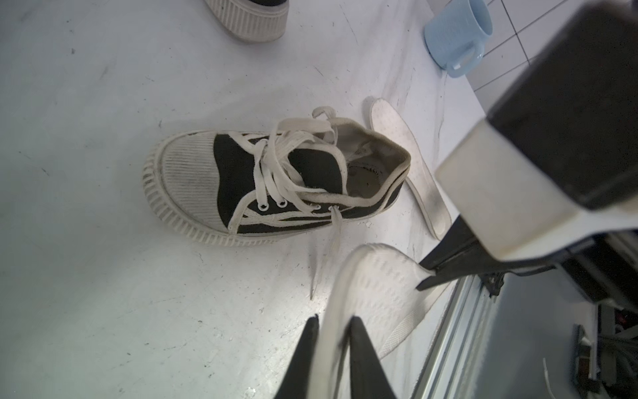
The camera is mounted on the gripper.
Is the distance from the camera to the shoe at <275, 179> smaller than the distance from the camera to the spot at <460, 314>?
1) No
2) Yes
2
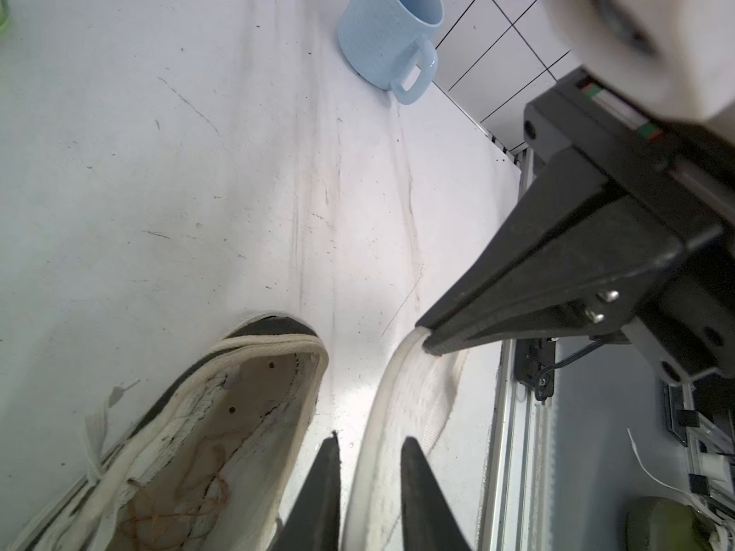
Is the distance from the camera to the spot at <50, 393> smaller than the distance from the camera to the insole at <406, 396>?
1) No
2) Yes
1
